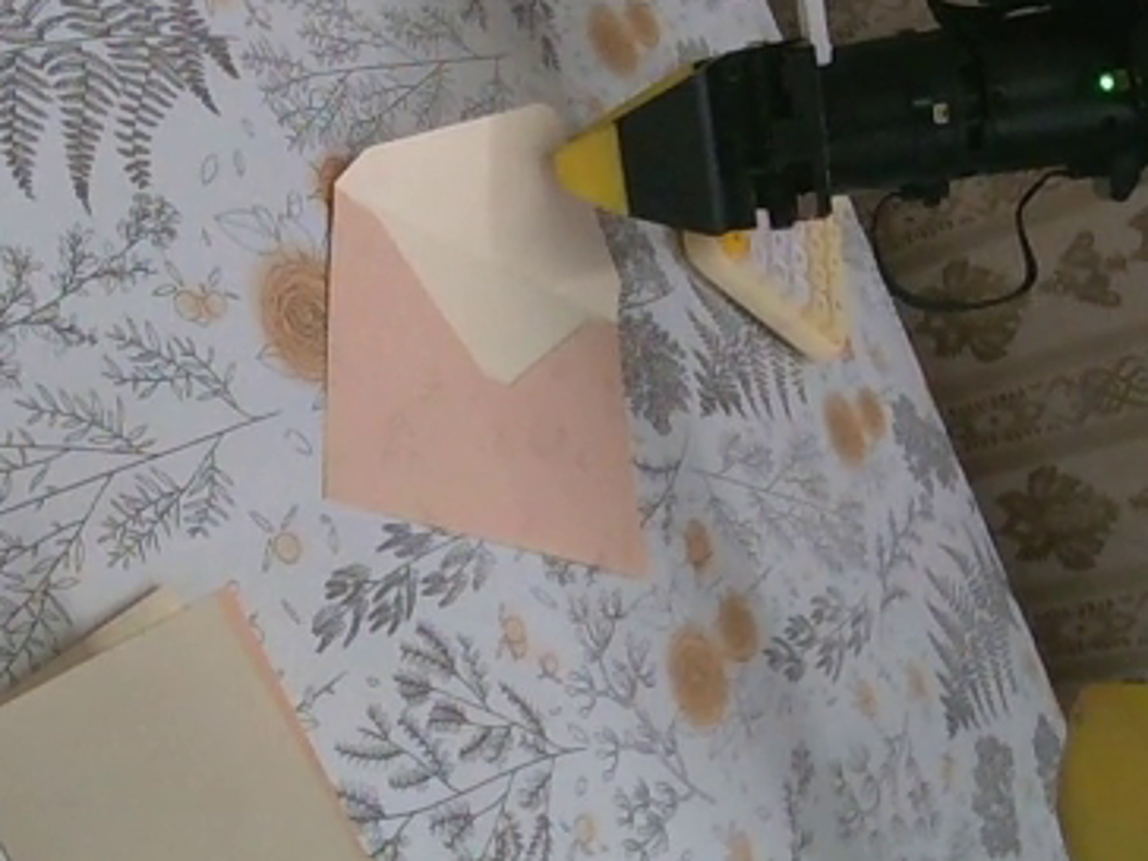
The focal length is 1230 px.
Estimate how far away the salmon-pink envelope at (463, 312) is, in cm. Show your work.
Actual size ≈ 16.1 cm
Edges: (444, 130), (487, 538)
Size in the image = √((487 − 444)² + (538 − 130)²) = 410 px
Depth = focal length × actual size ÷ size in the image = 1230 × 16.1 ÷ 410 = 48.3 cm
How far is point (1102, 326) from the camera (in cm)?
74.0
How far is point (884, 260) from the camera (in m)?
0.819
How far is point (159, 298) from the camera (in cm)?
36.1
